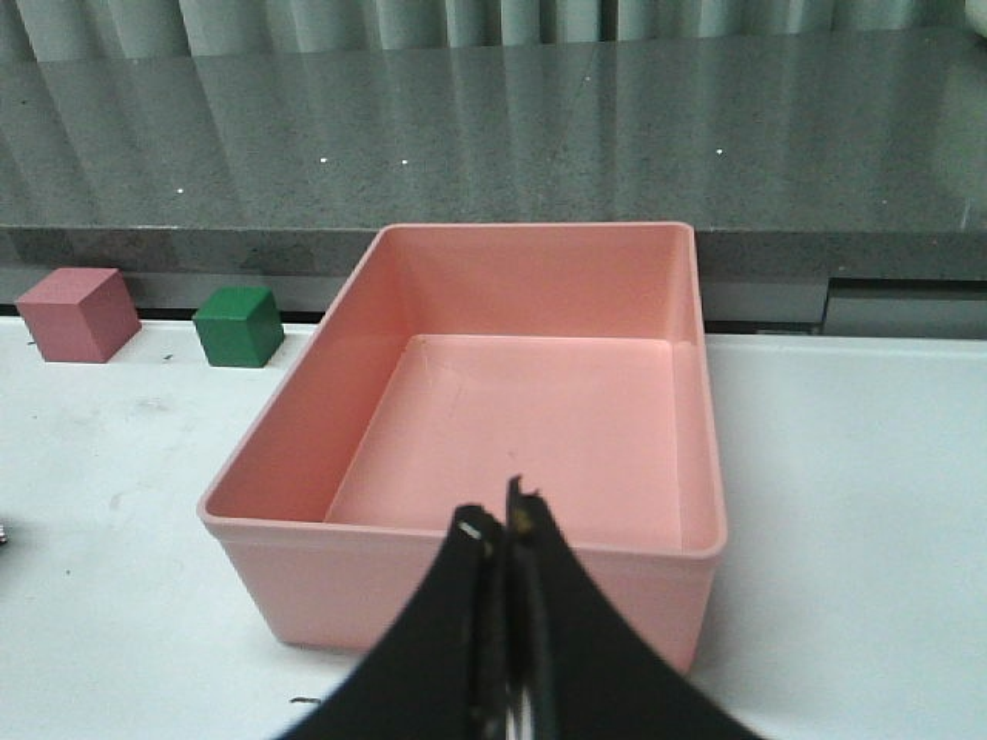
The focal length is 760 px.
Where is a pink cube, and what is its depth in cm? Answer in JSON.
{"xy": [80, 316], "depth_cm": 63.3}
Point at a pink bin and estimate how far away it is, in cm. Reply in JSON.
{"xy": [481, 355], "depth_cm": 61.6}
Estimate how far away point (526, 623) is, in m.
0.084
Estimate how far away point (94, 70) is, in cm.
117.2
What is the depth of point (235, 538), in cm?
35.4
